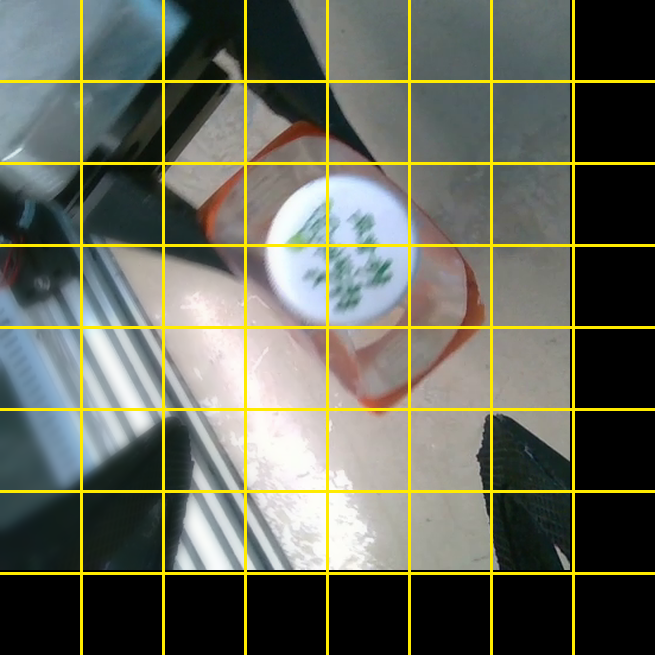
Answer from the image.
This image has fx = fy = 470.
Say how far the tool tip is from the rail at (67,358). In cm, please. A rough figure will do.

42

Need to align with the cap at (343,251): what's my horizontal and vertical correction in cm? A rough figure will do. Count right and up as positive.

0, 4

